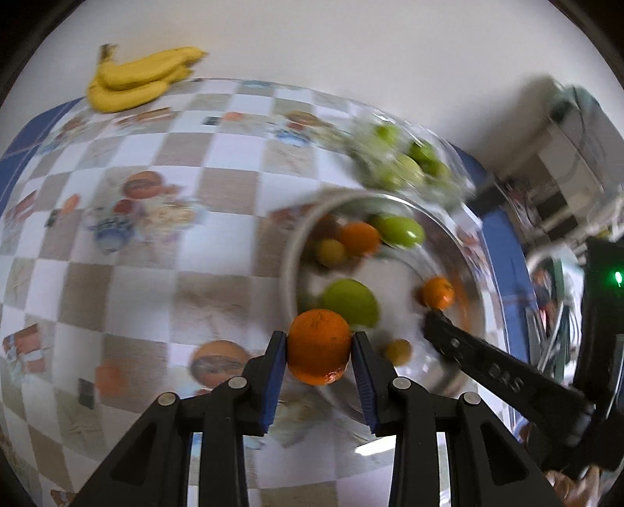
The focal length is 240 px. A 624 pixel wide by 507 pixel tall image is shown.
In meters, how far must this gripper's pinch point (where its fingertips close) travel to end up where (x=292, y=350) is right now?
0.021

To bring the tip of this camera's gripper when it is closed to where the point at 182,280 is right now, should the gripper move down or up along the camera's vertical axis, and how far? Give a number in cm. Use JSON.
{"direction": "up", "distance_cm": 2.9}

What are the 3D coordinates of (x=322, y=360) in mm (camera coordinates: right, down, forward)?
(3, 41, 108)

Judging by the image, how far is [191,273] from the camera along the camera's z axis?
185mm

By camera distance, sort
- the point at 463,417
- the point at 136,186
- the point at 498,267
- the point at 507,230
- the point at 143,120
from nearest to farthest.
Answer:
the point at 463,417 → the point at 136,186 → the point at 143,120 → the point at 498,267 → the point at 507,230

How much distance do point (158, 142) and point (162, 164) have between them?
0.047m

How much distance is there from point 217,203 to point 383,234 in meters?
0.173

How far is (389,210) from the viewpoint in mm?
257

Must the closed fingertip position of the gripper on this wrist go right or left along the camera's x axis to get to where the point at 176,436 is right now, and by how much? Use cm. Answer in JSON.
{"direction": "left", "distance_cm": 4.1}

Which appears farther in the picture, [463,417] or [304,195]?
[304,195]

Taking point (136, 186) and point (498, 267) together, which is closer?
point (136, 186)

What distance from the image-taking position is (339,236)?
9.33 inches

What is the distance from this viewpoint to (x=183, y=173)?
0.705 feet

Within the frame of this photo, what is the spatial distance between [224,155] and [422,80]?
16.53 inches

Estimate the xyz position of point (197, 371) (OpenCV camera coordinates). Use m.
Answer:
(-0.092, 0.076, 0.158)

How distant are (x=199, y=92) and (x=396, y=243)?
38.8 centimetres

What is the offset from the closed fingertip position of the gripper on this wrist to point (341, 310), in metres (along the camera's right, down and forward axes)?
(0.020, -0.006, 0.054)

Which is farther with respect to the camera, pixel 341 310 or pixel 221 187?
pixel 221 187

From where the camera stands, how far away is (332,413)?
0.177 meters

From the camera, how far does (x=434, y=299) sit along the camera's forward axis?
8.96 inches

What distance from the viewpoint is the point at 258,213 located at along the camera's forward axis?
226 millimetres

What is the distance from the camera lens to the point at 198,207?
208mm

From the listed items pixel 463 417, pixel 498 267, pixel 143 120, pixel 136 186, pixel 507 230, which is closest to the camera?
pixel 463 417

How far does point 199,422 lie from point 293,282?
127mm

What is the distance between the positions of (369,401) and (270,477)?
0.149 metres

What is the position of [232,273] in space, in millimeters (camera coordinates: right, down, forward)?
(-72, -1, 197)

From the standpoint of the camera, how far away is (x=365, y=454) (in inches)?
6.64
